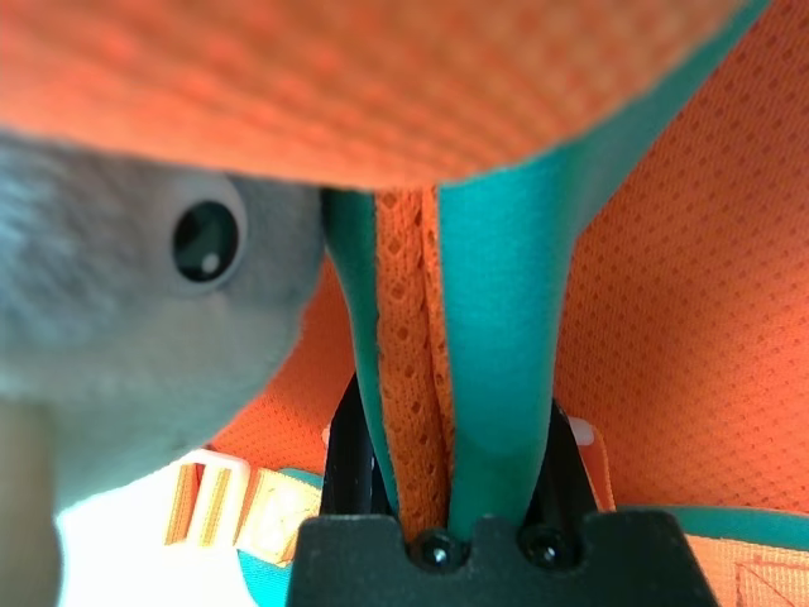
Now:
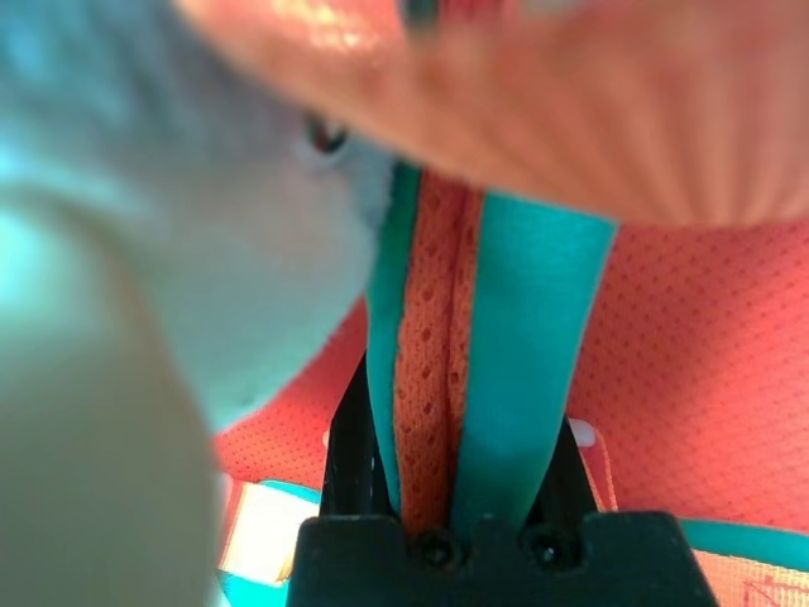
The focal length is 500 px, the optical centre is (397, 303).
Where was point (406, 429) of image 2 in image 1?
[396, 429]
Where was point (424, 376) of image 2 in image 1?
[407, 375]
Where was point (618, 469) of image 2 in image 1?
[622, 462]
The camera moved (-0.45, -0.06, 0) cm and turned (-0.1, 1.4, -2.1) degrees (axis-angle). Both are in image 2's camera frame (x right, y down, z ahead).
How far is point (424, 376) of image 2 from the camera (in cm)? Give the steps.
In image 1: (407, 375)
Lens distortion: small
Without the rotation = (407, 375) rotated by (0.1, -1.4, 2.1) degrees = (392, 374)
Parallax in x = 392 − 424 = -32 px
Pixels from centre = 392 − 397 = -5 px
Depth = (focal length × move right − pixels from centre × move ahead) ÷ parallax = (500 × (-0.45) − (-5) × 0) ÷ (-32) = (-225 − 0) ÷ (-32) = -225 ÷ (-32) = 7.0 cm
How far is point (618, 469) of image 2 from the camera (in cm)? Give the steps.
In image 1: (622, 462)
Lens distortion: small
Without the rotation = (622, 462) rotated by (0.1, -1.4, 2.1) degrees = (601, 467)
Parallax in x = 601 − 618 = -17 px
Pixels from centre = 601 − 397 = 204 px
Depth = (focal length × move right − pixels from centre × move ahead) ÷ parallax = (500 × (-0.45) − 204 × 0) ÷ (-17) = (-225 − 0) ÷ (-17) = -225 ÷ (-17) = 13.2 cm
